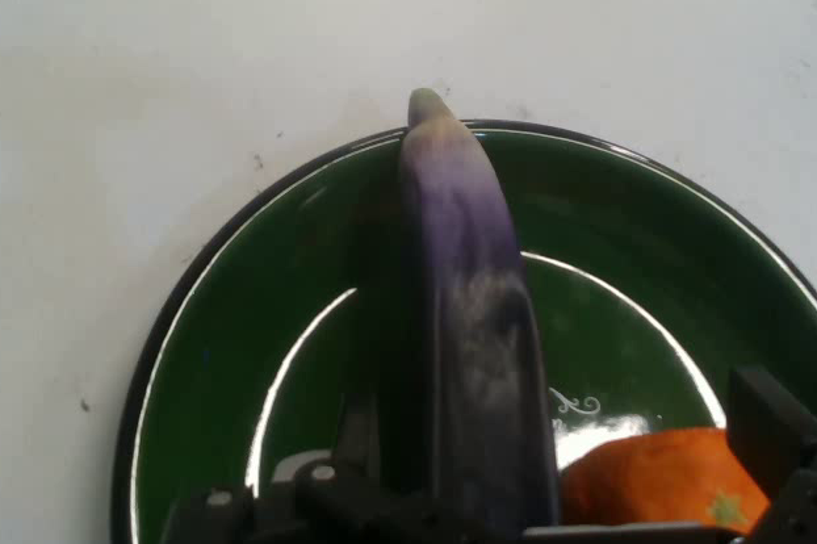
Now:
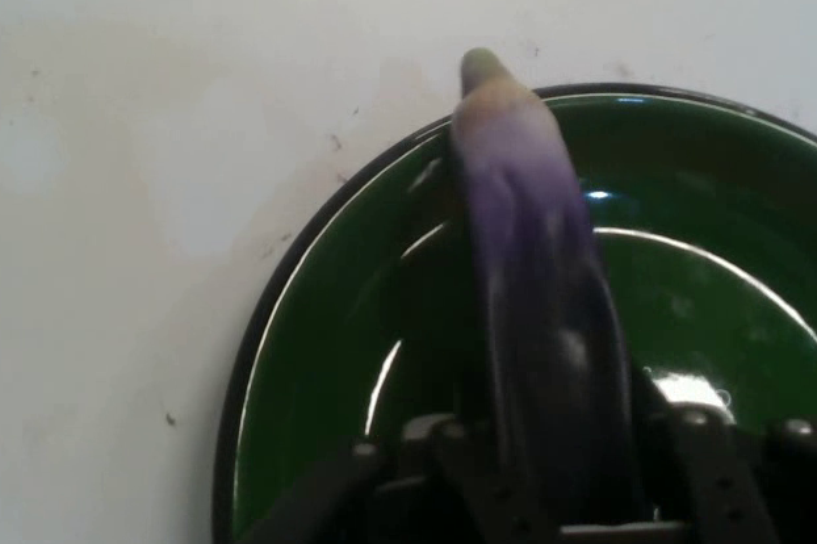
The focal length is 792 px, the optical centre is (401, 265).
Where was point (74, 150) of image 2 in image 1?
[13, 158]
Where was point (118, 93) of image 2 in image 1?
[59, 109]
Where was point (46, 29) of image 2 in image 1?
out of view
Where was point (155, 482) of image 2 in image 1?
[67, 460]
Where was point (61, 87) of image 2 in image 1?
[6, 101]
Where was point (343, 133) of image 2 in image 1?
[266, 153]
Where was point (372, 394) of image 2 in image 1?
[274, 388]
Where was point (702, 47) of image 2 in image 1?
[597, 93]
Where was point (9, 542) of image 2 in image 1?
out of view
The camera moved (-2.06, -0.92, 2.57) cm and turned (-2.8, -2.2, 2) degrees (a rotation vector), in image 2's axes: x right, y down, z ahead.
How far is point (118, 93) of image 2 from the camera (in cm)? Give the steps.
Same point in image 1: (59, 109)
Lens distortion: small
Without the rotation = (59, 109) rotated by (2.8, 2.2, -2) degrees = (85, 83)
Disparity in x = 85 − 118 = -33 px
Pixels from centre = 85 − 401 = -316 px
Depth = (focal length × move right − pixels from centre × move ahead) / disparity = (792 × (-2.06) − (-316) × 2.57) / (-33) = (-1631.52 − (-812.12)) / (-33) = -819.4 / (-33) = 24.8 cm
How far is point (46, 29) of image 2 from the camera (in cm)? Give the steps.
Same point in image 1: out of view, so can't triangulate
Depth by eye ≈ 26.1 cm
